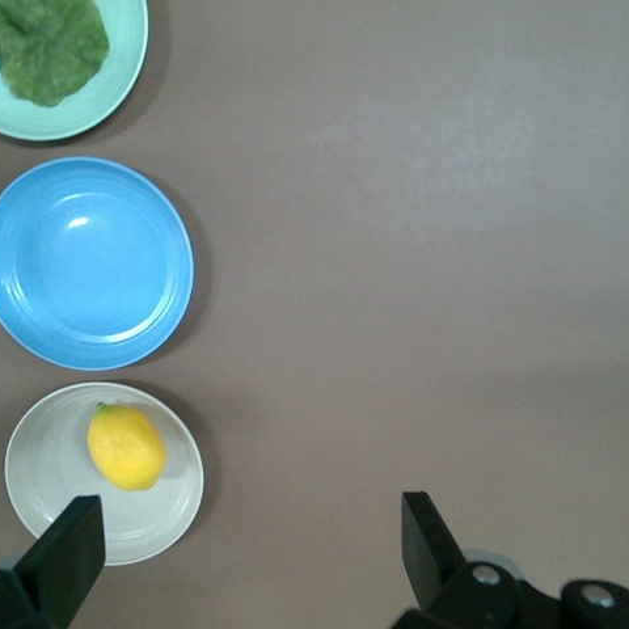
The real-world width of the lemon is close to 6.9 centimetres.
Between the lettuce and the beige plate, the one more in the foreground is the lettuce.
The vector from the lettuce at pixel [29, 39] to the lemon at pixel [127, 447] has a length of 37.1 centimetres.
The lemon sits 46.1 centimetres from the camera.
